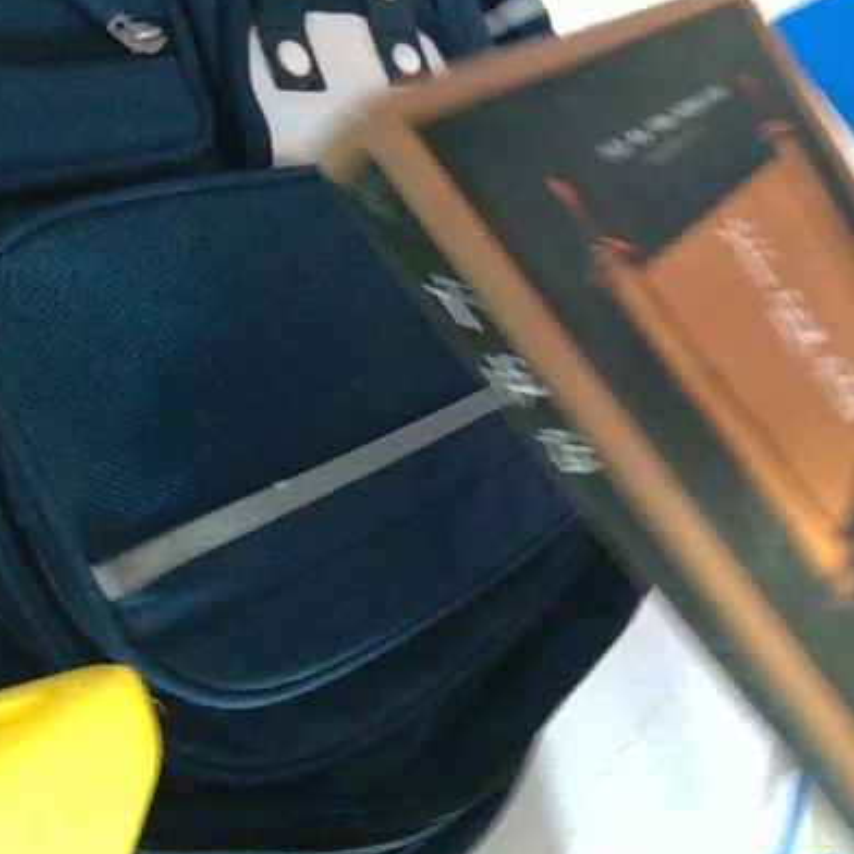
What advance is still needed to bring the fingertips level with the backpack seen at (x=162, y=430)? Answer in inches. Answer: 5.5
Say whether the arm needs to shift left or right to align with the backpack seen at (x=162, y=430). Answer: left
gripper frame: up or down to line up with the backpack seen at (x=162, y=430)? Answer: down
